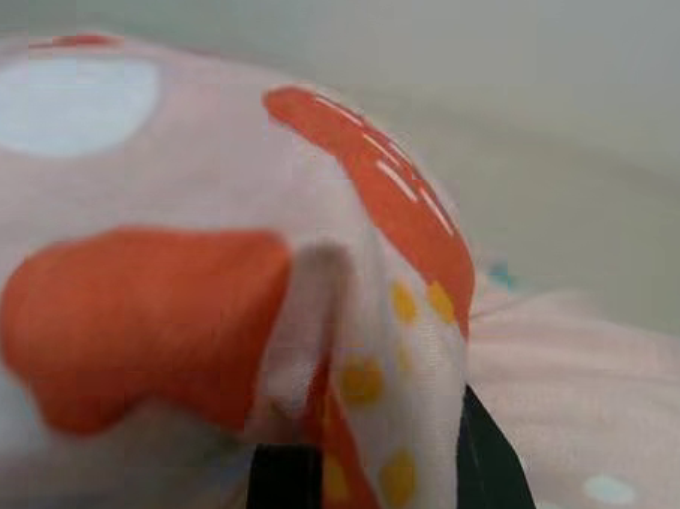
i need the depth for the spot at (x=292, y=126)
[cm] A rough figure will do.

7 centimetres

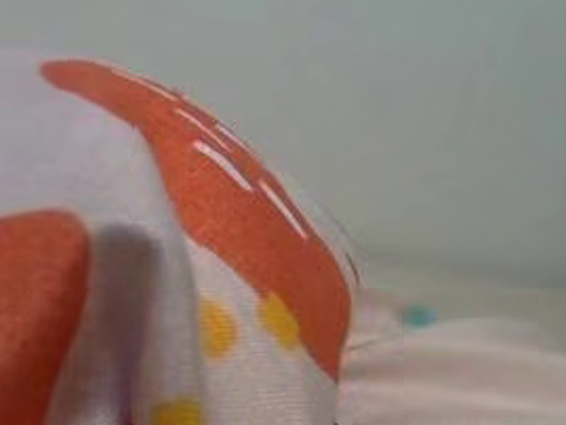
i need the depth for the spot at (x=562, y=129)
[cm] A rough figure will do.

96 centimetres

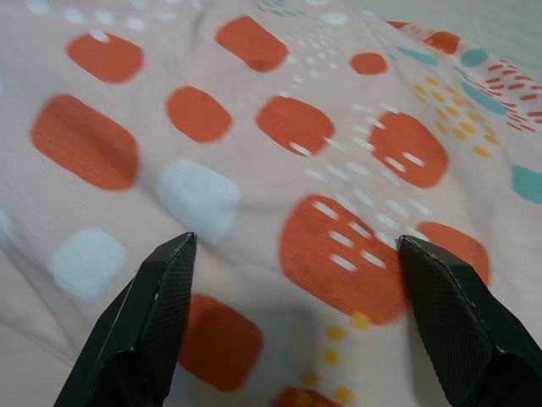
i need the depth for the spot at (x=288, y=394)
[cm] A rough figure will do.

10 centimetres

